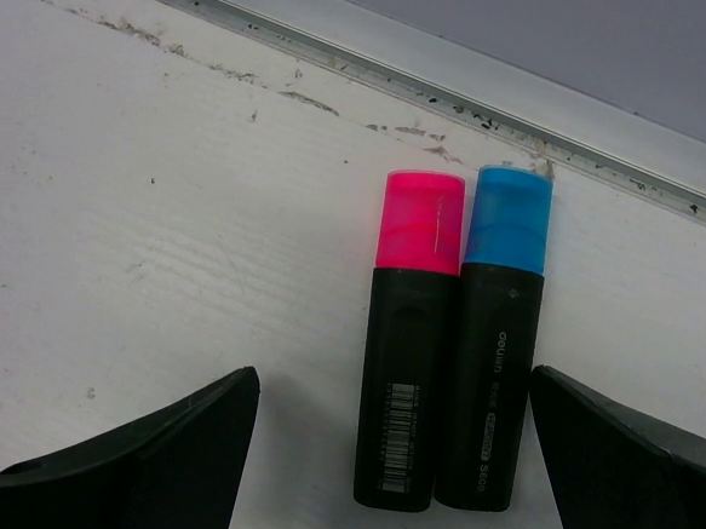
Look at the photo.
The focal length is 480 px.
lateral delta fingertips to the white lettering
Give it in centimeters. 3.2cm right
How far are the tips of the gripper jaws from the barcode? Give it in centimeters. 2.7cm
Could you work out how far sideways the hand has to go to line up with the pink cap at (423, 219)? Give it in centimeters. 0.9cm right
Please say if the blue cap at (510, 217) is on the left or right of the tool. Right
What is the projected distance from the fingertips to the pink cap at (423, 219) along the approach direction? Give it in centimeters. 3.2cm
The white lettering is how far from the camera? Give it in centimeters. 14.3cm
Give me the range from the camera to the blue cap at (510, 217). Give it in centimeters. 14.9cm
